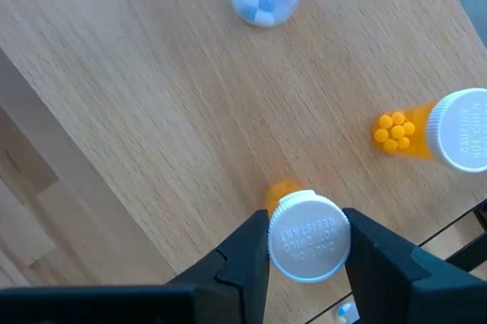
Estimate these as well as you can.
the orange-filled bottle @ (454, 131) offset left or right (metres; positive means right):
+0.043
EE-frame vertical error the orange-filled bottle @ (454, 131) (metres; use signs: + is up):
+0.034
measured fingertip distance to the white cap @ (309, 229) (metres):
0.019
